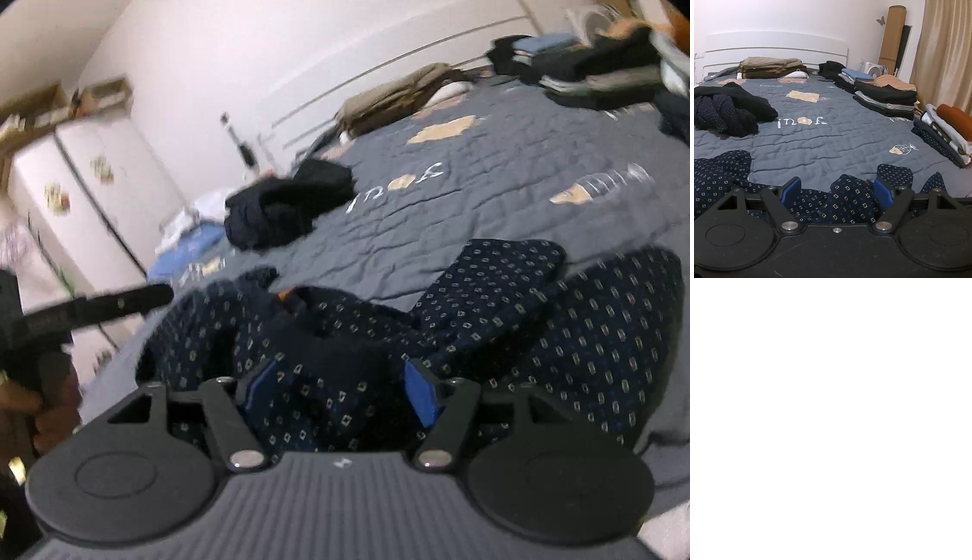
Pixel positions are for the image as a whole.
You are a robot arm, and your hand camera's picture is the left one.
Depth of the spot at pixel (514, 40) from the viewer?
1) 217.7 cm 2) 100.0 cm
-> 2
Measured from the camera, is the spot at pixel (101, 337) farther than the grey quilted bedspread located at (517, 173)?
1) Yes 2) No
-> 1
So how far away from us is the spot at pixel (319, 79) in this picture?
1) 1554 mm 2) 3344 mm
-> 1
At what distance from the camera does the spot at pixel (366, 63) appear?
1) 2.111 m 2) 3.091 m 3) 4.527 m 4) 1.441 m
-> 4
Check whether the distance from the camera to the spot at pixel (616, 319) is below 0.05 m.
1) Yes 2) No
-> 2
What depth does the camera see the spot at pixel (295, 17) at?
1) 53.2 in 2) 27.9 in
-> 1
